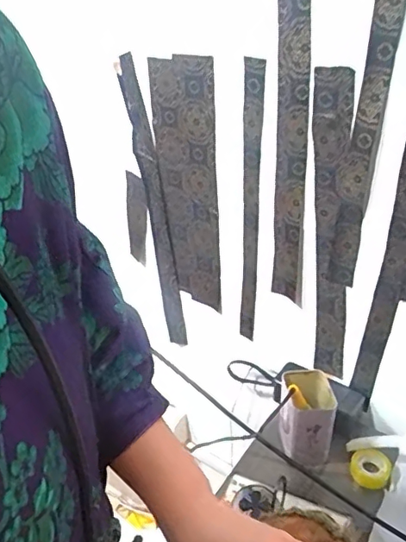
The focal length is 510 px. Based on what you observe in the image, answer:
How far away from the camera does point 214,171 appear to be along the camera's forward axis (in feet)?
2.48

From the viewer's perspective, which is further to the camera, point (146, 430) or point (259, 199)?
point (259, 199)

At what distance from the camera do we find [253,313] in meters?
0.84

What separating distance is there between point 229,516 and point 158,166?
0.56 meters

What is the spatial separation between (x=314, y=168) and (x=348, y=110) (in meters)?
0.08

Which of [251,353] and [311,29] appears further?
[251,353]

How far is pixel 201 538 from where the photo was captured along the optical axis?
0.36 m

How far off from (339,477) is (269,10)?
1.990ft

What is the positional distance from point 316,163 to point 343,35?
150mm

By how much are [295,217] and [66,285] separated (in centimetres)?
48.1

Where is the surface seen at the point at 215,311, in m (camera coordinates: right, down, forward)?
(0.023, 0.070, 0.888)

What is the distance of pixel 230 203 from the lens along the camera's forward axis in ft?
2.51

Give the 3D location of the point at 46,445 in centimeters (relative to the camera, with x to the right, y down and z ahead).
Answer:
(-6.8, 7.6, 22.0)

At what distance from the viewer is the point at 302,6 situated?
582mm

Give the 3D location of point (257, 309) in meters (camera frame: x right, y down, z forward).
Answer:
(0.089, 0.063, 0.834)

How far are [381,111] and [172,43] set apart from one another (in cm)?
30.1

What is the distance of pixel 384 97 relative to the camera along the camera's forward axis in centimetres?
57.5

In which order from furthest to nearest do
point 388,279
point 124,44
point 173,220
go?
point 173,220, point 124,44, point 388,279

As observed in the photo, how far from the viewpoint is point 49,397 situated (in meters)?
0.23

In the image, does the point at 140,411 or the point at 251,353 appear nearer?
the point at 140,411

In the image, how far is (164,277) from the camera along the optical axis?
0.93 metres

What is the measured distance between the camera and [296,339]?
801 millimetres

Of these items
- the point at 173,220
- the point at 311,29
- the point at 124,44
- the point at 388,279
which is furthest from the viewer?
the point at 173,220
